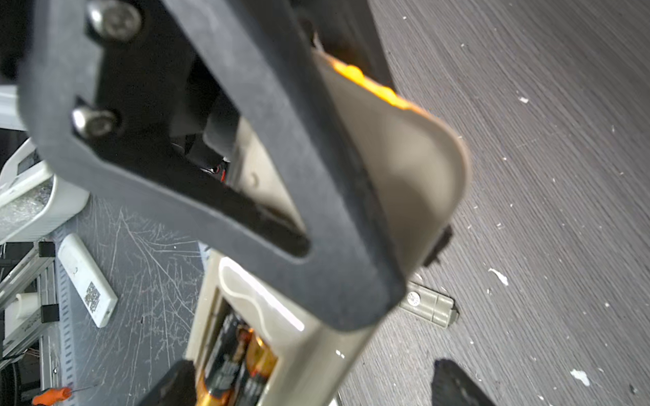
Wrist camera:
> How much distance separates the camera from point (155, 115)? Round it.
7 centimetres
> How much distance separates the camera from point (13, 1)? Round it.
6 centimetres
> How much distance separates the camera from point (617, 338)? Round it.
24 centimetres
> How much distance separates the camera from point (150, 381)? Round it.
47 centimetres
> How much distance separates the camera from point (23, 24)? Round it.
6 centimetres
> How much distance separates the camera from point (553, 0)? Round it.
28 centimetres
